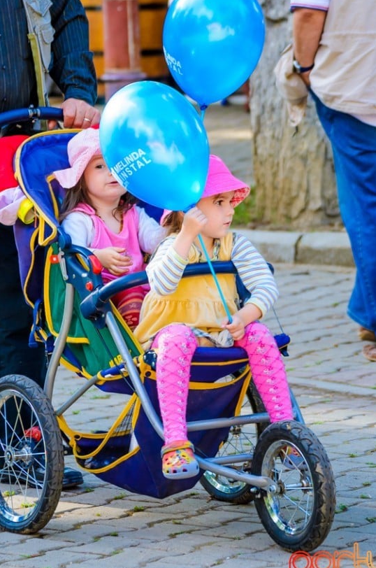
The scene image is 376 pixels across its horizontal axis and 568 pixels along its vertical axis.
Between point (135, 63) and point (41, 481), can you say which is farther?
point (135, 63)

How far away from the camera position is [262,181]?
656 inches

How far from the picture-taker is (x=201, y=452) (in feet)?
25.8

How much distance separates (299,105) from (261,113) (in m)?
3.84

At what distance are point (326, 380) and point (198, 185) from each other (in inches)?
172

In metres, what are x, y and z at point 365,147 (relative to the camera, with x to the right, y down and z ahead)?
(0.82, -0.63, 11.76)

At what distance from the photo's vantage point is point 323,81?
11796 mm

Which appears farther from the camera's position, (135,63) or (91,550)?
(135,63)

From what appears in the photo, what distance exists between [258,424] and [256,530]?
2.07 ft

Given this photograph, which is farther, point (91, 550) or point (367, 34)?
point (367, 34)

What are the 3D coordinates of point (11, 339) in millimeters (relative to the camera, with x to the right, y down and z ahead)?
(-647, 204, 9325)

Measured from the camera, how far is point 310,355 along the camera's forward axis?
12.4 metres

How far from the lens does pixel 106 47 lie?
69.7 ft

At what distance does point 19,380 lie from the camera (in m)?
8.17

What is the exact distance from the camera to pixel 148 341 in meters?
7.69

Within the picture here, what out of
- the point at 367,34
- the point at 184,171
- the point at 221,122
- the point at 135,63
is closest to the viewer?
the point at 184,171

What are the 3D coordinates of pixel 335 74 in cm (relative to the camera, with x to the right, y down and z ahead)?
(68, -96, 1168)

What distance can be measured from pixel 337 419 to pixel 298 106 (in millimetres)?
2721

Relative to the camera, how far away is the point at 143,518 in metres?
8.31

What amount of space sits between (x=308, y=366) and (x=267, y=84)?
4768mm

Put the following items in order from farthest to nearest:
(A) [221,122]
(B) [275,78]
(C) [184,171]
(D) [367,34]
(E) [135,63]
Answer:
(A) [221,122] → (E) [135,63] → (B) [275,78] → (D) [367,34] → (C) [184,171]

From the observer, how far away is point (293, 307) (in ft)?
46.2

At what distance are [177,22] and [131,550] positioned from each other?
1.68m
